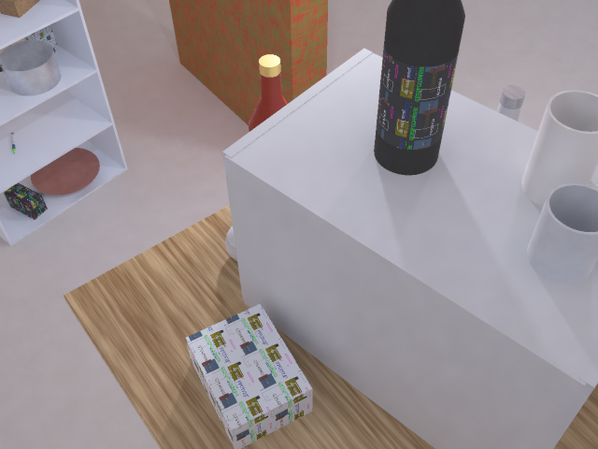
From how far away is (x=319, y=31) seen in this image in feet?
7.146

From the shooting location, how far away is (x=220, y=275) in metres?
1.068

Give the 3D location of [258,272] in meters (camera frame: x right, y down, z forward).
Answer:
(-0.056, 0.067, 0.930)

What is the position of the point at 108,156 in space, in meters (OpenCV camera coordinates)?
(-0.739, -0.263, 2.601)

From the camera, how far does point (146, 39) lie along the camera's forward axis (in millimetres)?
3132

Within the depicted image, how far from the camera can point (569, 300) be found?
2.152 ft

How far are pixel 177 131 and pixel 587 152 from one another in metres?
2.200

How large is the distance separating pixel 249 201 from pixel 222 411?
267mm

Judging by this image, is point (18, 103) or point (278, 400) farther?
point (18, 103)

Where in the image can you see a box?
[249, 376]

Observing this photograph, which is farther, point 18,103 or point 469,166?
point 18,103

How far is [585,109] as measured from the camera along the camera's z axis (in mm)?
705

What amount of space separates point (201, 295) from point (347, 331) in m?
0.289

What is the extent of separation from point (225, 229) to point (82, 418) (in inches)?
41.96

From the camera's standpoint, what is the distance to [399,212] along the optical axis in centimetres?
73.5

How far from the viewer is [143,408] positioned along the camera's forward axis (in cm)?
92.2

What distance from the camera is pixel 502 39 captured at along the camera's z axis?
3.089m
